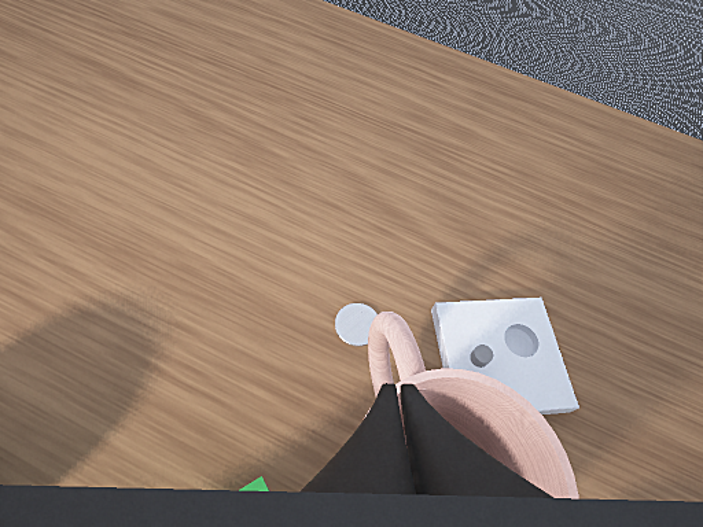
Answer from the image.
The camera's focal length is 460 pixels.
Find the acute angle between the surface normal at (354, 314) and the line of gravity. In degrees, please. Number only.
0
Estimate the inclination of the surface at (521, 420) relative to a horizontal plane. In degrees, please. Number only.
90
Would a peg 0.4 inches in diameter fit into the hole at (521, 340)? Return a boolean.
True
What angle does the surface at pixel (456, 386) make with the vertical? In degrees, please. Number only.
0
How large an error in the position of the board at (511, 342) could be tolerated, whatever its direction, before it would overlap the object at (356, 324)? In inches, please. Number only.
1.2
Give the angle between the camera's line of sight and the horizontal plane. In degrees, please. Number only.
59
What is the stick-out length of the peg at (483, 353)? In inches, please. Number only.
0.3
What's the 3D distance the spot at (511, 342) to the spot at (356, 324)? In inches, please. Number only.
3.4
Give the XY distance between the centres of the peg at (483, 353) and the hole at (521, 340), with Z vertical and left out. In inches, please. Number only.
1.1
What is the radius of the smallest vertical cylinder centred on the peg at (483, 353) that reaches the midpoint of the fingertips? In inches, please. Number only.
3.3
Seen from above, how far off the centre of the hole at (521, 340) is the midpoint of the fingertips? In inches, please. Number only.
4.4
